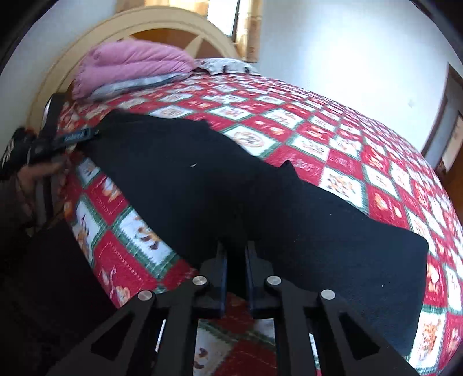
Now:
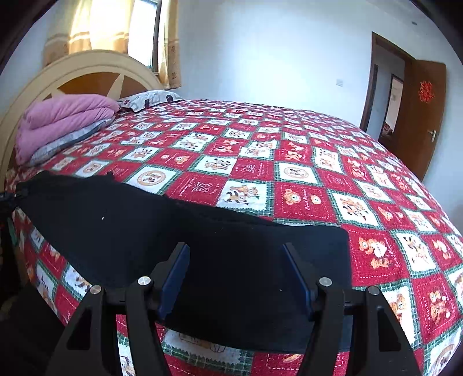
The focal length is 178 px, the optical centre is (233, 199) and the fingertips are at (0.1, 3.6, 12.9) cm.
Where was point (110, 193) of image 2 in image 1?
[206, 141]
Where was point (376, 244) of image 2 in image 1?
[433, 270]
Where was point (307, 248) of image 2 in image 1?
[398, 250]
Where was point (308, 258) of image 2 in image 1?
[396, 259]
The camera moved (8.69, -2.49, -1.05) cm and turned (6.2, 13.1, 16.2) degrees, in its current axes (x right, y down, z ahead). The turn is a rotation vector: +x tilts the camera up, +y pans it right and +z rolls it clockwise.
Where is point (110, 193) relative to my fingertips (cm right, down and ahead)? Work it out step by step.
Same point in image 1: (206, 141)
Lens distortion: too large to triangulate
Estimated depth: about 23.2 cm
Right of the camera: about -19.4 cm
Down from the camera: about -0.9 cm
From the fingertips = (right, down, depth) - fingertips = (-19.4, -0.9, 23.2) - (0.1, 3.6, 12.9) = (-19.5, -4.5, 10.3) cm
Would the fingertips close on that exact spot? no
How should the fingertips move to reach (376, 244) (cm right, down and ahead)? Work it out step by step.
Same point in image 1: (433, 270)
Lens distortion: too large to triangulate
Estimated depth: about 18.2 cm
Right of the camera: about 19.9 cm
Down from the camera: about 6.3 cm
From the fingertips = (right, down, depth) - fingertips = (19.9, 6.3, 18.2) - (0.1, 3.6, 12.9) = (19.8, 2.7, 5.3) cm
Would the fingertips close on that exact spot? no
